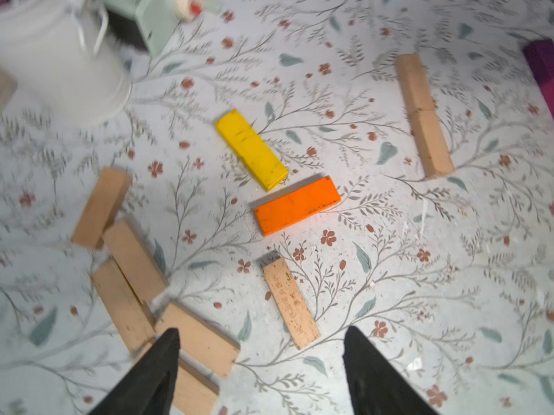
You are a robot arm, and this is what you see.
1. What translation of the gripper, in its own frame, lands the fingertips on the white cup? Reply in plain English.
172 mm to the left, 98 mm up and 153 mm forward, relative to the hand.
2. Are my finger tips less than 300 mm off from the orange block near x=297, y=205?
yes
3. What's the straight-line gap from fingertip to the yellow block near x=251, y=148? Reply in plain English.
That's about 186 mm.
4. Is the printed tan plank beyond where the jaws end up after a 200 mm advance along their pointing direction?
no
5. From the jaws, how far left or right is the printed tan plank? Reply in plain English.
That's 29 mm to the right.
